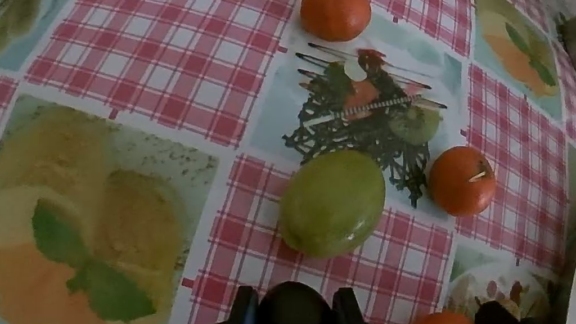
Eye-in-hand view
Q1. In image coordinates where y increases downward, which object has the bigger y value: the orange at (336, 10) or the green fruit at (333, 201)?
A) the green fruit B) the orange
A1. A

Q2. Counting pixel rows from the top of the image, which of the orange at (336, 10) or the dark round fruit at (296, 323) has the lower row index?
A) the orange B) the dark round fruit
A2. A

